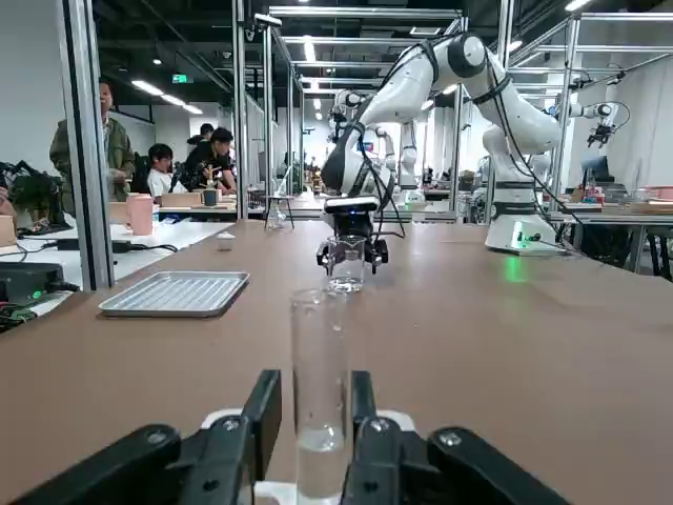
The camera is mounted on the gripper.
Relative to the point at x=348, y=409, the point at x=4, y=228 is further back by 112.0 centimetres.
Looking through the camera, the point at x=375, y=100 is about 97.4 centimetres away.
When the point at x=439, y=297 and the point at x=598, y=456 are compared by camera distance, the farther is the point at x=439, y=297.
